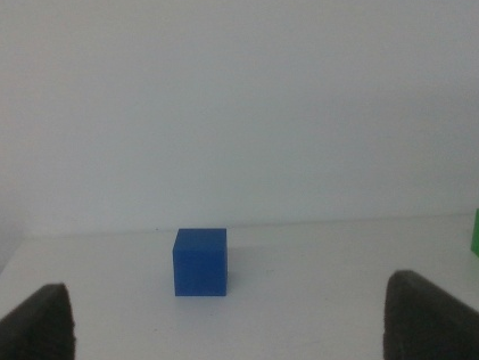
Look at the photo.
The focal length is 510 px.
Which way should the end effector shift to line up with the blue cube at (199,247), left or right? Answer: left
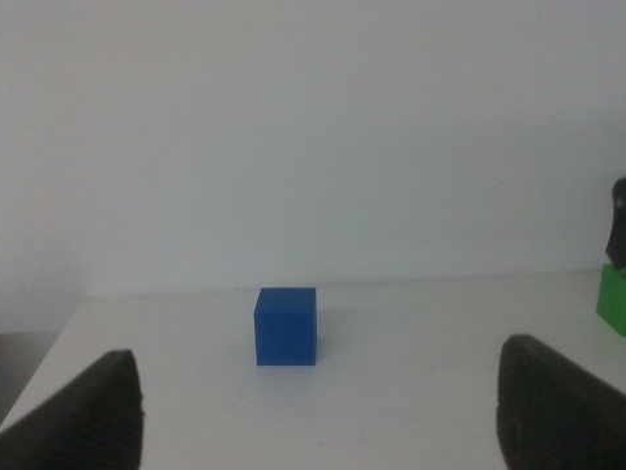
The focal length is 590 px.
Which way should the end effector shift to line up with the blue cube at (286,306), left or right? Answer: left
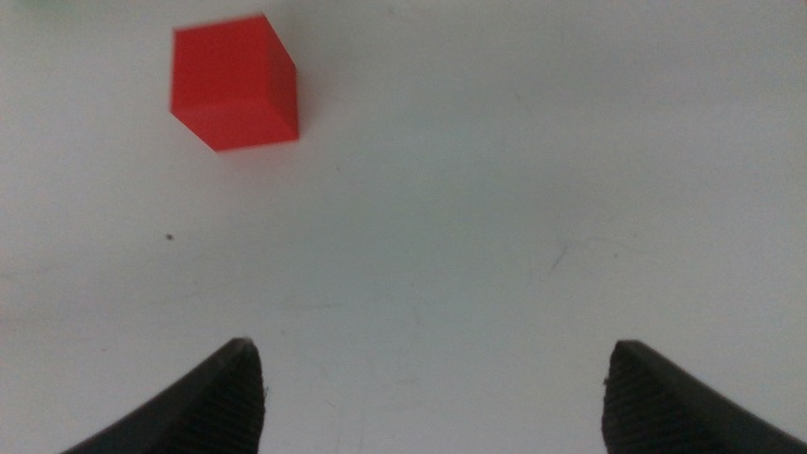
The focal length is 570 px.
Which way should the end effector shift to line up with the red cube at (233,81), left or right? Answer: left
